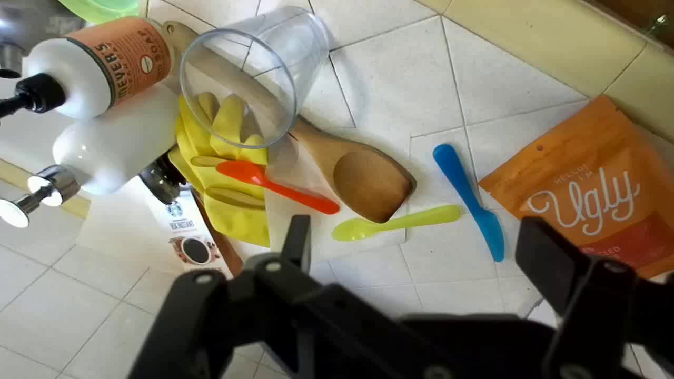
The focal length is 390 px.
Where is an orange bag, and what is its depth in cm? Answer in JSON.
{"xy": [595, 195], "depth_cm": 36.9}
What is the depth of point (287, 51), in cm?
26.7
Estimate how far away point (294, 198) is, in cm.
45.1
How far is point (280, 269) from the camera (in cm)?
11.4
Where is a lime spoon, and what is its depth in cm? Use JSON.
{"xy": [400, 220], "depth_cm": 46.3}
